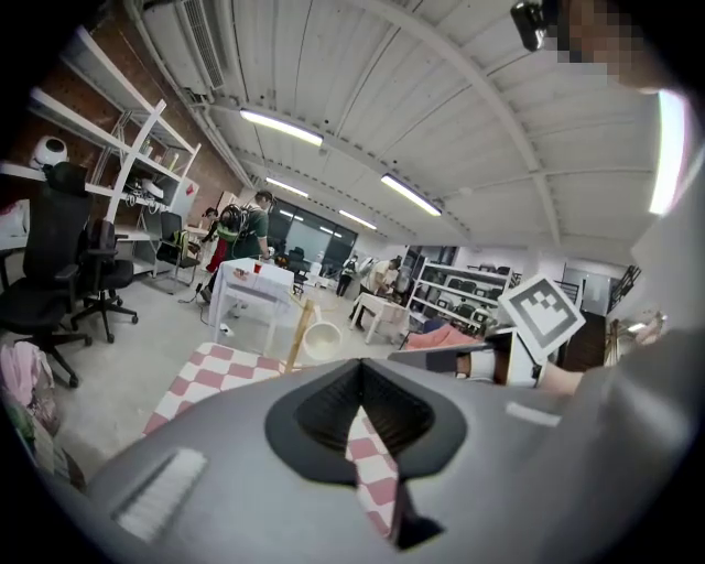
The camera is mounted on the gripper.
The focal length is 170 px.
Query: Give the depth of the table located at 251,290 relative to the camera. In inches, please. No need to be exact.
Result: Its depth is about 50 in.
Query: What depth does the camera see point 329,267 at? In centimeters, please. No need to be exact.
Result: I'd estimate 522 cm.
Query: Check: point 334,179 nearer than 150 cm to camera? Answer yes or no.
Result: No
